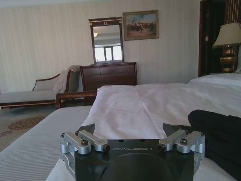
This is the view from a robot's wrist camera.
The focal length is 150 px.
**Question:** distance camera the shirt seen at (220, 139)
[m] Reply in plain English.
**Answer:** Its depth is about 0.35 m.

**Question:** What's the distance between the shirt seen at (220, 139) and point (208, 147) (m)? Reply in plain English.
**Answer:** 0.04 m

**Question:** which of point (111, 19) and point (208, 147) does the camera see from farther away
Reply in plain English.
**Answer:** Point (111, 19) is further away.

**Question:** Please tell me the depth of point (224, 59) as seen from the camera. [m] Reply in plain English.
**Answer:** 2.20 m, roughly.

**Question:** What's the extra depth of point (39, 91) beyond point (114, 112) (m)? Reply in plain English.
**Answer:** It's 2.43 m deeper.

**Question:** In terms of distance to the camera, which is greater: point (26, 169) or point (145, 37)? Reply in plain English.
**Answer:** Point (145, 37) is further.

